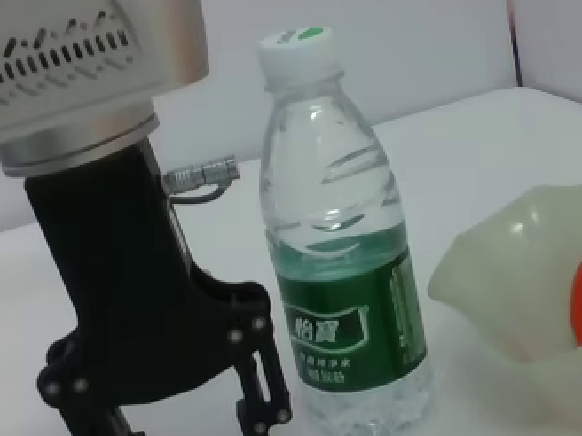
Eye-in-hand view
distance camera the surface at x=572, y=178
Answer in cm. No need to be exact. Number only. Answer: 72
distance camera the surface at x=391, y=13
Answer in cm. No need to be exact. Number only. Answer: 92
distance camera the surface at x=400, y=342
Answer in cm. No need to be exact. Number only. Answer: 46
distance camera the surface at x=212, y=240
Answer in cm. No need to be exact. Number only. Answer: 75
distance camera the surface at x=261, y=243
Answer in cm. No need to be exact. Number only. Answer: 73
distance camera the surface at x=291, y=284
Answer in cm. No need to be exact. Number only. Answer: 45
